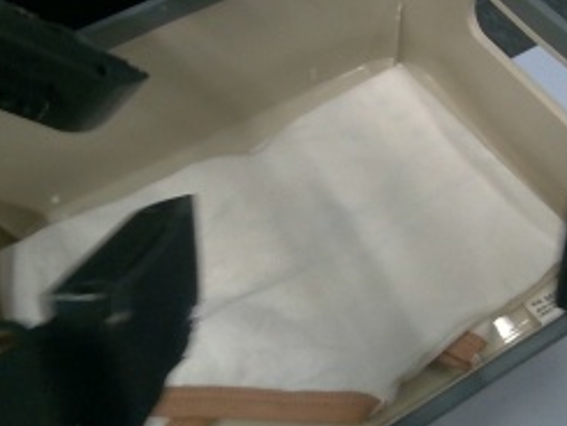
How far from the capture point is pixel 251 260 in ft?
0.755

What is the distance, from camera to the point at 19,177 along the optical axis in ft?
0.806

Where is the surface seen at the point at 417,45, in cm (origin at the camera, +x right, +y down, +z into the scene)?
(7.3, -9.2, 26.6)

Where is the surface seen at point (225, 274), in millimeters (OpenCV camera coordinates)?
(-25, 27, 228)

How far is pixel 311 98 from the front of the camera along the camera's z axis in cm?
28.2

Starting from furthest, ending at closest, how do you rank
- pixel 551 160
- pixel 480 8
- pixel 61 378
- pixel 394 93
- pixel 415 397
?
pixel 394 93 > pixel 480 8 > pixel 551 160 > pixel 415 397 > pixel 61 378

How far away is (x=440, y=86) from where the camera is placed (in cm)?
26.3

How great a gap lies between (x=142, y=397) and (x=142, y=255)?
0.065 ft

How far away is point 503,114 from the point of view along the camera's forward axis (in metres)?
0.228

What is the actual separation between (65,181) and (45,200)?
0.014 m

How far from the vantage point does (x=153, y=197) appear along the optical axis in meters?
0.253

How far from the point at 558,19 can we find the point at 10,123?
0.230 meters

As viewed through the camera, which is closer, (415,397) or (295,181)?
(415,397)

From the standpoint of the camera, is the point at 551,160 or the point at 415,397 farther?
the point at 551,160

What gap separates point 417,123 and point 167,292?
0.204 m

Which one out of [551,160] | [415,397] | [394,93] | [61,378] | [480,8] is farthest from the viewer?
[394,93]

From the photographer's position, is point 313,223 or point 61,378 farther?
point 313,223

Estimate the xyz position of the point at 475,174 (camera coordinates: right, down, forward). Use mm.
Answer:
(93, -18, 235)

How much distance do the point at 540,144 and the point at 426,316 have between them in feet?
0.301

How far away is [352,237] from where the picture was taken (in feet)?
0.751

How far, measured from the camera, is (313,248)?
0.749 feet

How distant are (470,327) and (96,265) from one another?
6.52 inches

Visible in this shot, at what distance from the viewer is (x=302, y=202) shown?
0.241 meters
